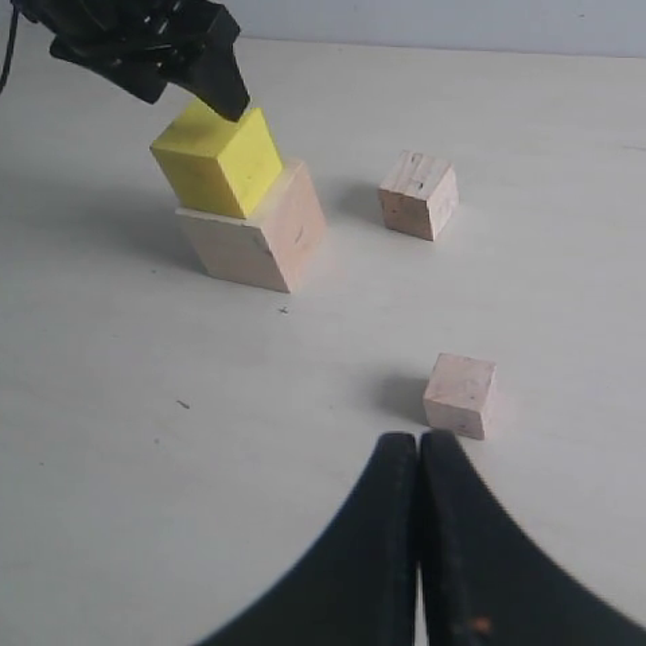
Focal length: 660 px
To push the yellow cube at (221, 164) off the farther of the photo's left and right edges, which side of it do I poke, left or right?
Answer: left
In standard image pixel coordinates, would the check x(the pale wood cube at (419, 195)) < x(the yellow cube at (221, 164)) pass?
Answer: no
